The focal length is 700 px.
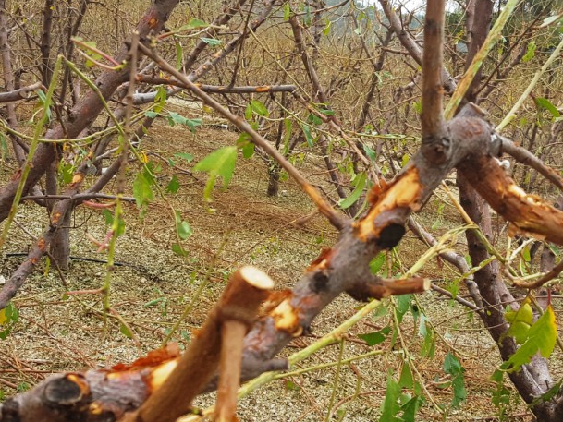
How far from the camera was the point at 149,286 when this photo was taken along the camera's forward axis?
4.06 meters

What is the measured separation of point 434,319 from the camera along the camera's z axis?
409 cm

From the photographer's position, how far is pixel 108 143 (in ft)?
10.1

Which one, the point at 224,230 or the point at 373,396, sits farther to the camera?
the point at 224,230

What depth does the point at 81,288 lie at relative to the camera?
4.04 meters

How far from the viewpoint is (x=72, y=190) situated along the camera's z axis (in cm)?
185

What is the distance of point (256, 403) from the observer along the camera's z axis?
2.97 m

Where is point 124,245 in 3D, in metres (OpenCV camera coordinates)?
(-1.06, 0.23, 4.68)

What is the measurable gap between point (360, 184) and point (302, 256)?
3738mm

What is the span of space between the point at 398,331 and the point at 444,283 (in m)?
0.52

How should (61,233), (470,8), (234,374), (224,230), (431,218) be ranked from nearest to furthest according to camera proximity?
(234,374) < (470,8) < (61,233) < (224,230) < (431,218)

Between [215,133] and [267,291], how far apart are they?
9184mm

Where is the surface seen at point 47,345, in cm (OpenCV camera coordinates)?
(-104, 60, 305)

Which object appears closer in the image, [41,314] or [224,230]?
[41,314]

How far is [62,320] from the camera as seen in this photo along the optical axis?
335 centimetres

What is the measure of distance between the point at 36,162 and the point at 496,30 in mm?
881

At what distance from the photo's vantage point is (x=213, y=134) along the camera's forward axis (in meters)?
9.62

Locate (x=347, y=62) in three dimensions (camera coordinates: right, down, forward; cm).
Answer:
(53, -123, 585)

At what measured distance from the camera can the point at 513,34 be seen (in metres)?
4.78

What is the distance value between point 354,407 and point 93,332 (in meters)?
1.27

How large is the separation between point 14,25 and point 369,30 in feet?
7.93

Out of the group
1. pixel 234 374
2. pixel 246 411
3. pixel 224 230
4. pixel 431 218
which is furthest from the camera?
pixel 431 218

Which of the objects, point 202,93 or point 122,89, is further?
point 122,89
